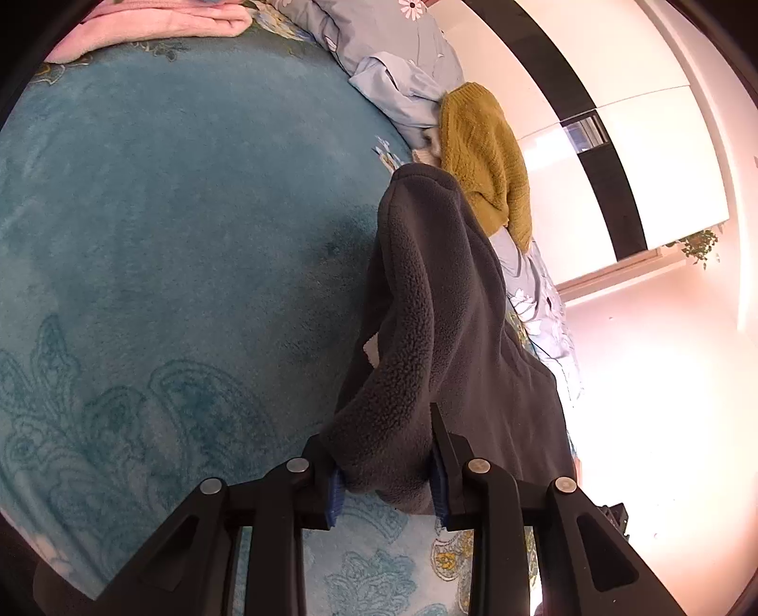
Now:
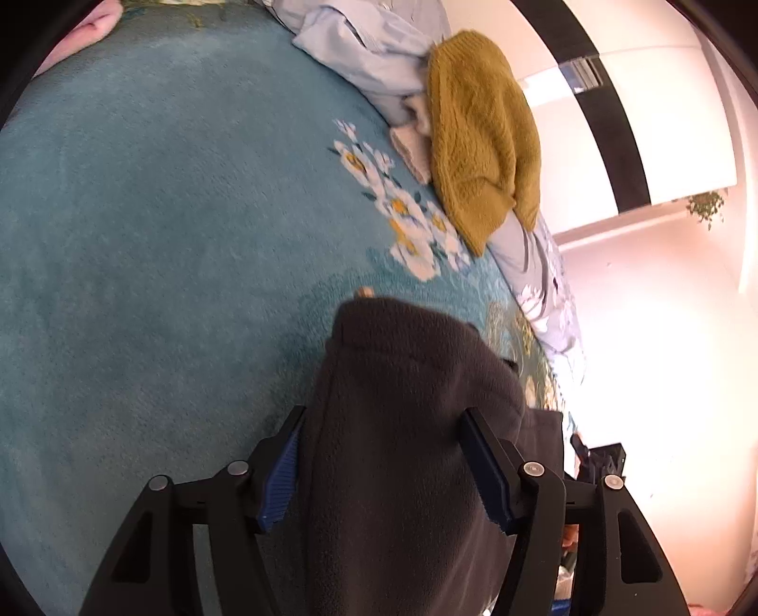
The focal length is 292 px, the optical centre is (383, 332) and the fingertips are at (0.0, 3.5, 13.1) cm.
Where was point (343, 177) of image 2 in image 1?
[381, 167]
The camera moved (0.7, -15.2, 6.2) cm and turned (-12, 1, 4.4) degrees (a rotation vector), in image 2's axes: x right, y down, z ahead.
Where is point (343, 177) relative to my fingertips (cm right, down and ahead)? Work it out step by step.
Match in image 1: (381, 167)
Lens distortion: too large to triangulate
Depth: about 23.5 cm
Right of the camera: about -3.6 cm
Down from the camera: about -14.0 cm
From the fingertips = (right, down, depth) - fingertips = (-3.6, -14.0, 23.5) - (0.0, 3.5, 13.1) = (-3.6, -17.5, 10.4) cm
Is that point where the fingertips would close? no
